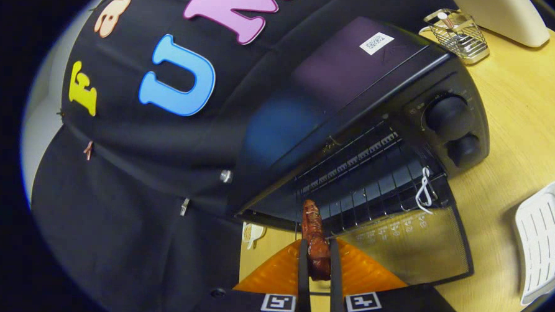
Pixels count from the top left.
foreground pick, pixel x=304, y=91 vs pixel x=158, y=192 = pixel x=304, y=91
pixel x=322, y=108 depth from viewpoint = 17.5 centimetres
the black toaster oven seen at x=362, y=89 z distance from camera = 13.7 centimetres
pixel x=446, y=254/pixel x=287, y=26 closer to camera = pixel x=446, y=254
